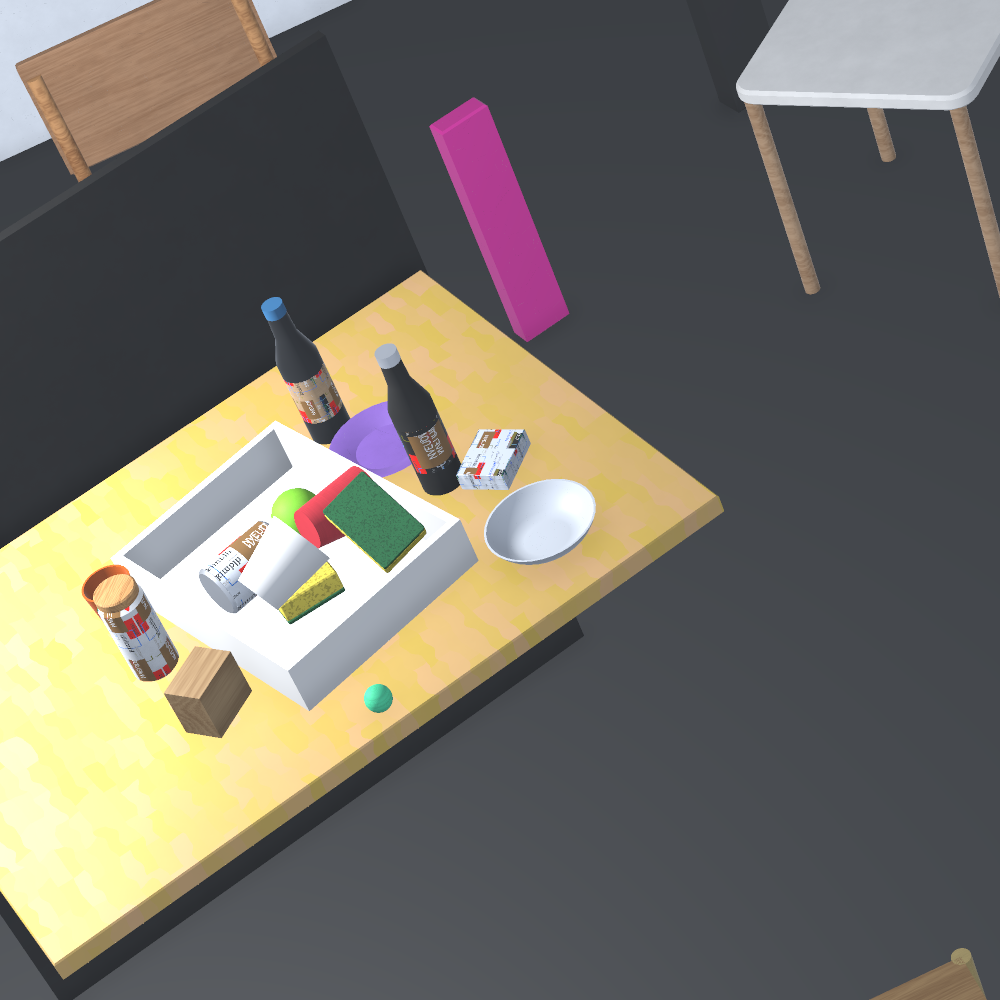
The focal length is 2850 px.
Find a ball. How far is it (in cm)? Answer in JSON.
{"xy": [378, 698], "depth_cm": 349.4}
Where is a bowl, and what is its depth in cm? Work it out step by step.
Position in the image: (540, 521)
Opposite edges: (489, 548), (592, 496)
Size in the image = √((592 − 489)² + (548 − 496)²) = 115 px
Real size ≈ 14.7 cm
Distance = focal length × real size / size in the image = 2850 × 14.7 / 115 = 364.3 cm
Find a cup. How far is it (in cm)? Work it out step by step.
Position in the image: (281, 564)
Opposite edges: (258, 595), (302, 536)
Size in the image = √((302 − 258)² + (595 − 536)²) = 74 px
Real size ≈ 9.4 cm
Distance = focal length × real size / size in the image = 2850 × 9.4 / 74 = 362.0 cm
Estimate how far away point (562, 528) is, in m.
3.654
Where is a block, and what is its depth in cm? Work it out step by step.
Position in the image: (208, 692)
Opposite edges: (184, 728), (232, 655)
Size in the image = √((232 − 184)² + (728 − 655)²) = 87 px
Real size ≈ 11.2 cm
Distance = focal length × real size / size in the image = 2850 × 11.2 / 87 = 366.9 cm
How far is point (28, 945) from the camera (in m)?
4.368
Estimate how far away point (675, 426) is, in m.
5.008
